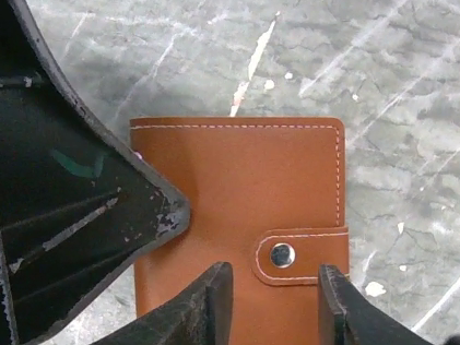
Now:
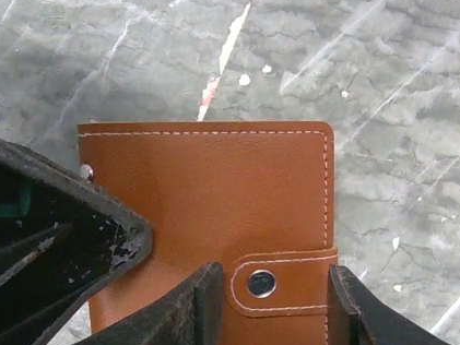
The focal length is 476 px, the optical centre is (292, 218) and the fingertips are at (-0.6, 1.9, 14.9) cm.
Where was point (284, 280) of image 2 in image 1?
[302, 252]
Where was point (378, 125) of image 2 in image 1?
[384, 123]
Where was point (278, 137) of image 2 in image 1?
[297, 130]
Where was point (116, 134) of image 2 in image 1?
[162, 127]
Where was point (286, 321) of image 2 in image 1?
[303, 290]
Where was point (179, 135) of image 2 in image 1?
[214, 128]
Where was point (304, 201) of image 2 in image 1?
[319, 185]
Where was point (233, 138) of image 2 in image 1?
[259, 131]
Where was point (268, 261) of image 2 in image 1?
[288, 235]
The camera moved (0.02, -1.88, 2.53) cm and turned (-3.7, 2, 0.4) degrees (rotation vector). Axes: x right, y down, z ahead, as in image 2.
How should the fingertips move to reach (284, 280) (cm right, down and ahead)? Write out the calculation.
Match in image 1: (302, 252)
Lens distortion: small
Without the rotation = (302, 252) rotated by (3.7, -2, -0.4) degrees = (286, 221)
Parallax in y = 221 - 280 = -59 px
Pixels from centre = 221 - 218 = 3 px
Depth = (focal length × move down - pixels from centre × move ahead) / parallax = (476 × (-1.88) - 3 × 2.53) / (-59) = (-894.88 - 7.59) / (-59) = -902.47 / (-59) = 15.3 cm
Right of the camera = (x - centre x) × depth / focal length = (284 - 292) × 15.3 / 476 = -0.3 cm
Down from the camera = (y - centre y) × depth / focal length = (280 - 218) × 15.3 / 476 = 2.0 cm
From the fingertips = (right, down, depth) - fingertips = (-0.3, 2.0, 15.3) - (-0.6, 1.9, 14.9) = (0.3, 0.1, 0.4) cm
Between the fingers? yes
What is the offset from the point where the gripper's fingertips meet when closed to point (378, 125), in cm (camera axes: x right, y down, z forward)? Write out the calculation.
Match in image 1: (384, 123)
Lens distortion: small
Without the rotation = (384, 123) rotated by (3.7, -2, -0.4) degrees = (367, 91)
Parallax in y = 91 - 125 = -34 px
Pixels from centre = 91 - 218 = -127 px
Depth = (focal length × move down - pixels from centre × move ahead) / parallax = (476 × (-1.88) - (-127) × 2.53) / (-34) = (-894.88 - (-321.31)) / (-34) = -573.57 / (-34) = 16.9 cm
Right of the camera = (x - centre x) × depth / focal length = (378 - 292) × 16.9 / 476 = 3.1 cm
Down from the camera = (y - centre y) × depth / focal length = (125 - 218) × 16.9 / 476 = -3.3 cm
From the fingertips = (right, down, depth) - fingertips = (3.1, -3.3, 16.9) - (-0.6, 1.9, 14.9) = (3.7, -5.2, 2.0) cm
Between the fingers? no
